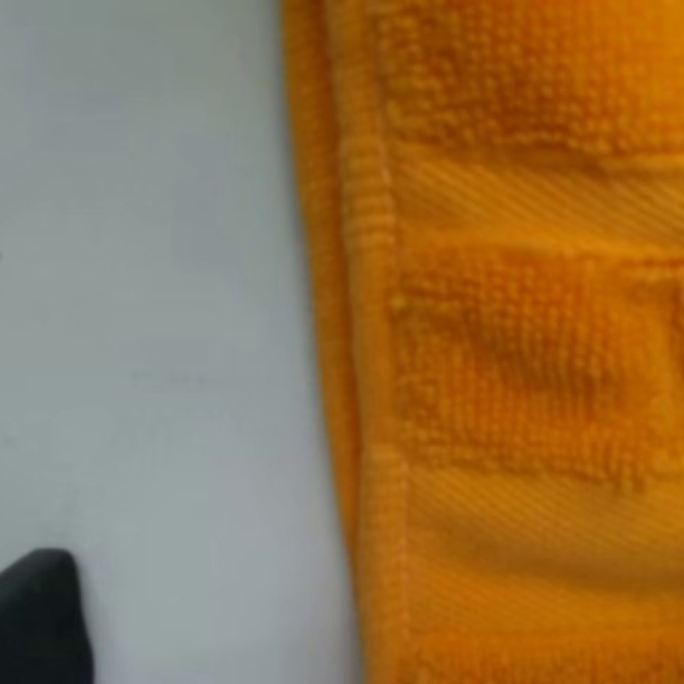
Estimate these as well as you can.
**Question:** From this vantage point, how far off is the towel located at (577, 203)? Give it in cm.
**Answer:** 9.4 cm

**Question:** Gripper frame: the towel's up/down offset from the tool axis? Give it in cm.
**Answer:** 5.2 cm up

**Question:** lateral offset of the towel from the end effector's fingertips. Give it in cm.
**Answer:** 1.7 cm right

